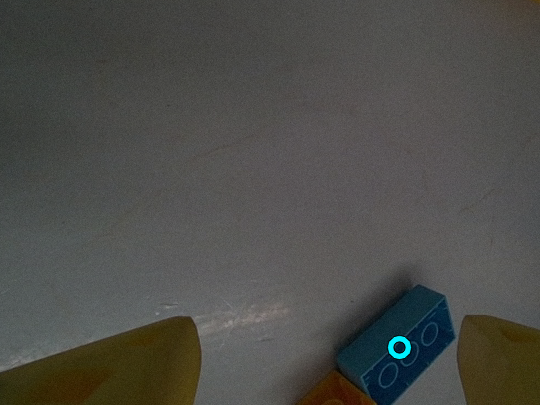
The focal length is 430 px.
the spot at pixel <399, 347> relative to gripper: 4 centimeters right, then 10 centimeters down, then 9 centimeters forward
